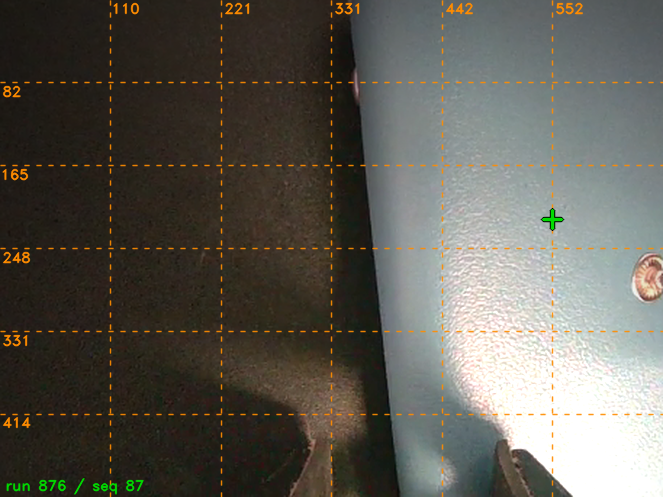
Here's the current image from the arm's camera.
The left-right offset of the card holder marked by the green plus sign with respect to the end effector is 23 mm right.
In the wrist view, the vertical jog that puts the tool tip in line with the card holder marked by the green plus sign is 40 mm up.
